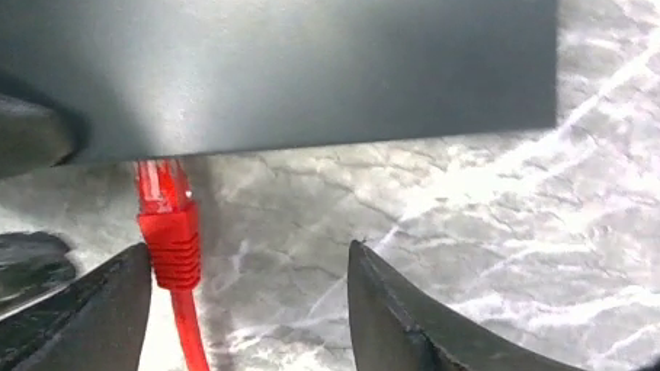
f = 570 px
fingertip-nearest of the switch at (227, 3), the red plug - the red plug
